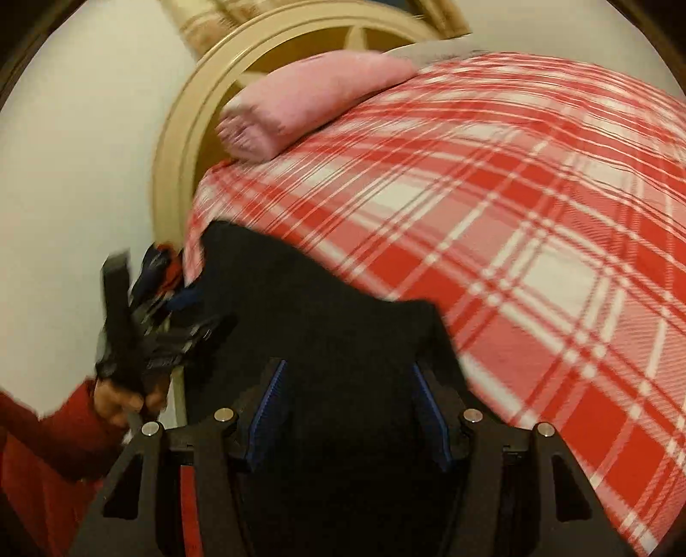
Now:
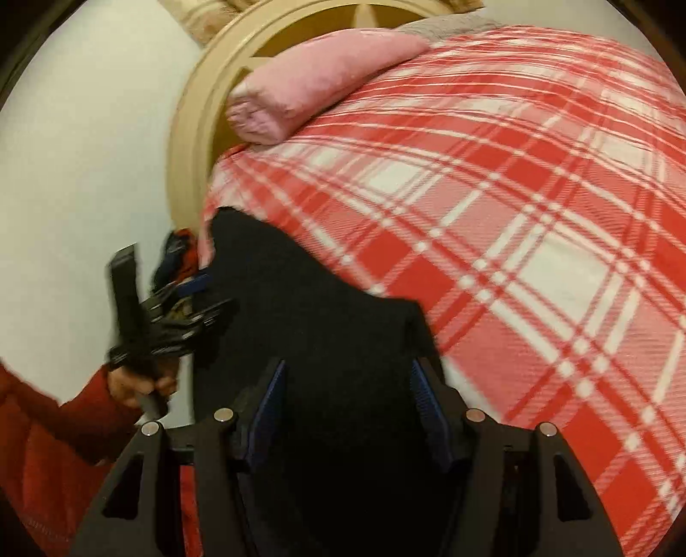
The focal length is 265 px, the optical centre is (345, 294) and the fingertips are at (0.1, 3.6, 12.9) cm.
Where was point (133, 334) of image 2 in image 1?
[126, 347]
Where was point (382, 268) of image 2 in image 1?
[394, 278]
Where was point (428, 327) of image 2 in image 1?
[446, 329]
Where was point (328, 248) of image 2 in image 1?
[335, 259]
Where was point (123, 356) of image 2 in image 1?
[113, 369]
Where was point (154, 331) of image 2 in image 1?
[148, 344]
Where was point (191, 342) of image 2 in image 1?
[188, 355]
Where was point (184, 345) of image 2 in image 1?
[181, 357]
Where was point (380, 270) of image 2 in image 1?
[393, 280]
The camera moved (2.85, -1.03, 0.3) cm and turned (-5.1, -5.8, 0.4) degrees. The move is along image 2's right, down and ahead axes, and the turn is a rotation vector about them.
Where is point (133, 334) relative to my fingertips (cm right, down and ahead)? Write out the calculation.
In image 1: (126, 347)
Lens distortion: too large to triangulate
Estimated depth: about 20.0 cm
Right of the camera: about -21.1 cm
Down from the camera: about 4.0 cm
Offset = (right, down, depth) - fingertips = (-21.1, 4.0, 20.0) - (0.1, 3.6, 12.9) = (-21.2, 0.4, 7.1) cm
Between the fingers? no
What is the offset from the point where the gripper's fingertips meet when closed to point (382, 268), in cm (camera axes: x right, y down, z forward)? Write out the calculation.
In image 1: (394, 278)
Lens distortion: small
Corrected for the turn = (394, 278) rotated by (5.1, 5.8, -0.4) degrees = (423, 253)
Parallax in x = 423 - 382 = 41 px
Pixels from centre = 423 - 345 = 78 px
Depth = (focal length * move right - pixels from centre * move ahead) / parallax = (265 * 2.85 - 78 * 0.3) / 41 = (755.25 - 23.4) / 41 = 731.85 / 41 = 17.9 cm
Right of the camera = (x - centre x) * depth / focal length = (382 - 345) * 17.9 / 265 = 2.5 cm
Down from the camera = (y - centre y) * depth / focal length = (268 - 294) * 17.9 / 265 = -1.8 cm
Offset = (right, down, depth) - fingertips = (2.5, -1.8, 17.9) - (0.1, 3.6, 12.9) = (2.4, -5.4, 5.0) cm
Between the fingers? no
